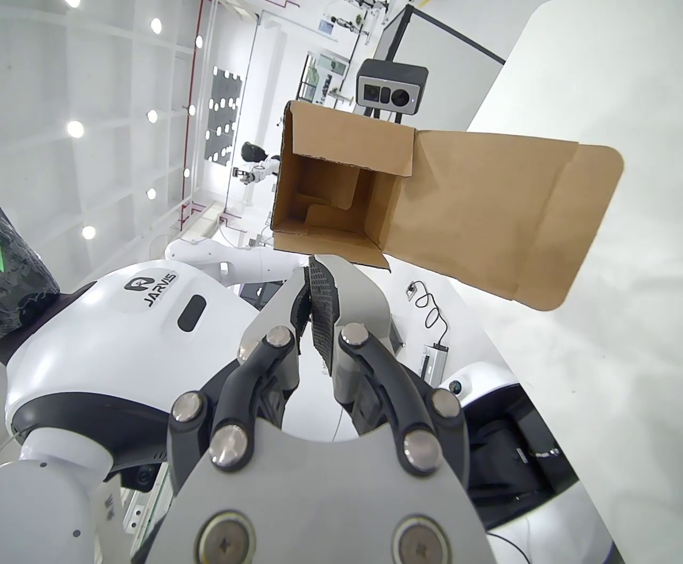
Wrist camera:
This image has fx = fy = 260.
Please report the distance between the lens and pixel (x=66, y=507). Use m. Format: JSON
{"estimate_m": 0.20}
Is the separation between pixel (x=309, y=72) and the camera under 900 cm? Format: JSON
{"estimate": true}
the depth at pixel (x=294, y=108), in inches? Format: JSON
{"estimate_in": 6}
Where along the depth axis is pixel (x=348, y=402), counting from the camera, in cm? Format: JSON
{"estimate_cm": 9}
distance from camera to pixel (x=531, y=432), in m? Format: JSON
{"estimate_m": 0.70}
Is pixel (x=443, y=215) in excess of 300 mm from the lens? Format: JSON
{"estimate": false}
